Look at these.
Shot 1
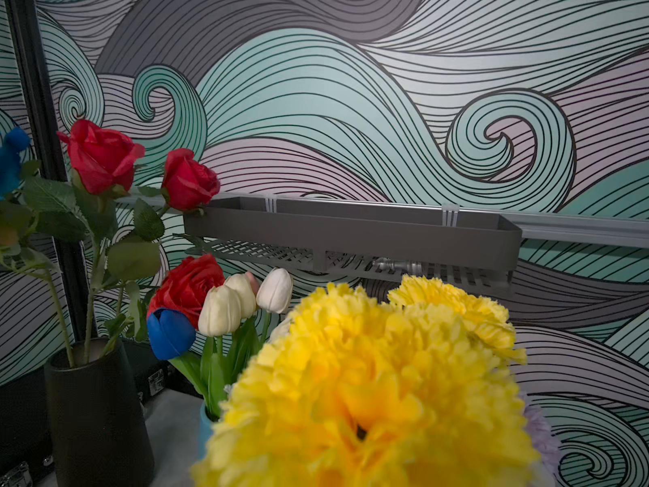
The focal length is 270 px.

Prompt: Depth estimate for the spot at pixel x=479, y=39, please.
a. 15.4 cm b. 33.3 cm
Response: b

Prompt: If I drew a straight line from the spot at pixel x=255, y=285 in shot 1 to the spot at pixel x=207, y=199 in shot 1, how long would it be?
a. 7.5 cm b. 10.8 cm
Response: b

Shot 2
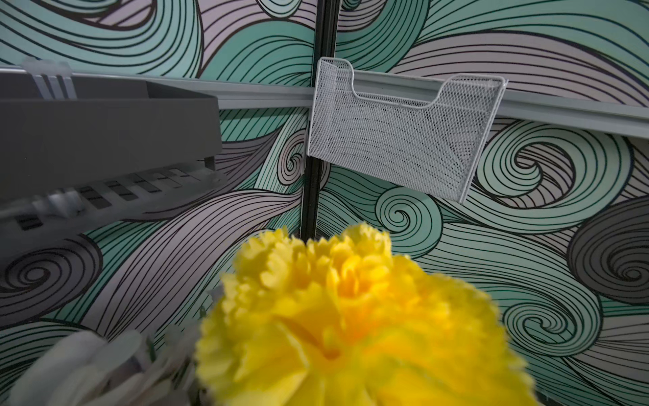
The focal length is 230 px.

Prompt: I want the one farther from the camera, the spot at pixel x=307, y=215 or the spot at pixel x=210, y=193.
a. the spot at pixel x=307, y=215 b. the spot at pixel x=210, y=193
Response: a

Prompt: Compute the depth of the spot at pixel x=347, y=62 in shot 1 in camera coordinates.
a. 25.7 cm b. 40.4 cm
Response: b

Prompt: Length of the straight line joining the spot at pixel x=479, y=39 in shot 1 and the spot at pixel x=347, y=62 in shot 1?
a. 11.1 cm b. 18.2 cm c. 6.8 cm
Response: b

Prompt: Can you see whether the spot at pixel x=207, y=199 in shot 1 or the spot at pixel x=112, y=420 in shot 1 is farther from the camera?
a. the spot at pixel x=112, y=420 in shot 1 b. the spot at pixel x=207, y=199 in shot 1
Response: a

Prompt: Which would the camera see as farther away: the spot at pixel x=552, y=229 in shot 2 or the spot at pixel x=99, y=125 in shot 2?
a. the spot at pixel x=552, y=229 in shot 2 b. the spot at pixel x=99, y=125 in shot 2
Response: a

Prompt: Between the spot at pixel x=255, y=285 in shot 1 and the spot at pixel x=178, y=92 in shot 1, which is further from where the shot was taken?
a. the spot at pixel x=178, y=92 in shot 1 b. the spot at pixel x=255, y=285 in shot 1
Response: a

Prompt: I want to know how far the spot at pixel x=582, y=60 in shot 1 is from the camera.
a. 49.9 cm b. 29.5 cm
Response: b

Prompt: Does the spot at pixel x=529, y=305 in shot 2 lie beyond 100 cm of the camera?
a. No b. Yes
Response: a

